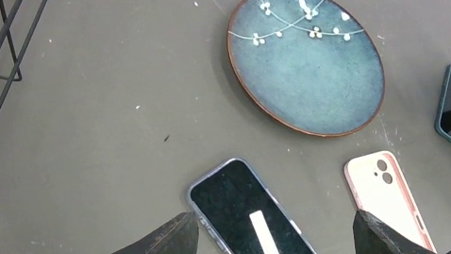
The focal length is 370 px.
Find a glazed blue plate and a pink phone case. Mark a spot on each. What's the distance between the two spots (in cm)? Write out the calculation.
Glazed blue plate: pixel (306, 59), depth ≈ 46.4 cm
Pink phone case: pixel (378, 187), depth ≈ 45.2 cm
Offset across the image ≈ 18.3 cm
Depth offset = 46.4 - 45.2 = 1.2 cm
Straight-line distance = sqrt(offset across the image^2 + depth offset^2) = sqrt(18.3^2 + 1.2^2) = 18.3 cm
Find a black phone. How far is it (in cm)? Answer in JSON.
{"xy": [241, 214], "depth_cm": 36.8}
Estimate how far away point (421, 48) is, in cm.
57.1
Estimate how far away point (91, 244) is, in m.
0.319
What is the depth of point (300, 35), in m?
0.473
